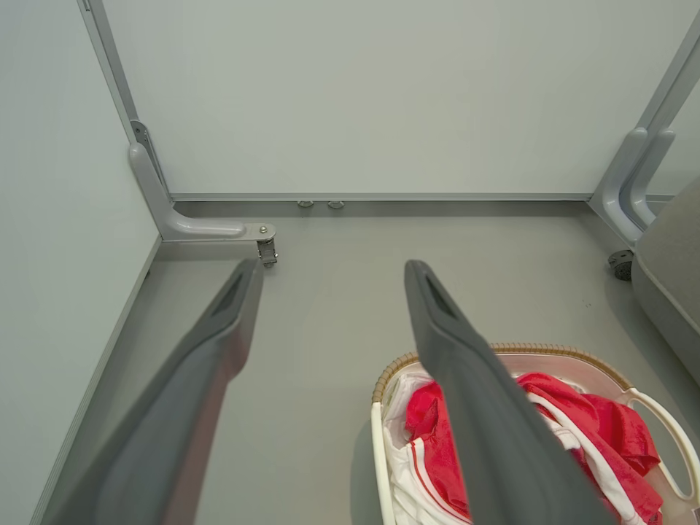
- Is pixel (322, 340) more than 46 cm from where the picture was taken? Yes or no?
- Yes
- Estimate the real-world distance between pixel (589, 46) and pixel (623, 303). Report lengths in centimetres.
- Around 47 cm, point to point.
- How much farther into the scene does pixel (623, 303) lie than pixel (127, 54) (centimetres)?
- Roughly 17 cm.
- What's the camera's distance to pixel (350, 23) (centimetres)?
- Looks like 54 cm.
